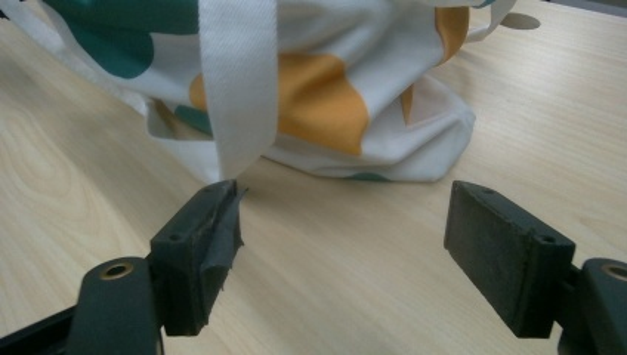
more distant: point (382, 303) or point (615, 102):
Point (615, 102).
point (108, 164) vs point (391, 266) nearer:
Point (391, 266).
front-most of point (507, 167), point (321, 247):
Point (321, 247).
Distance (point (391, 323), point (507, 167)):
138 mm.
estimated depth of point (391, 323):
152 mm.
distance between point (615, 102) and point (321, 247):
274 mm.
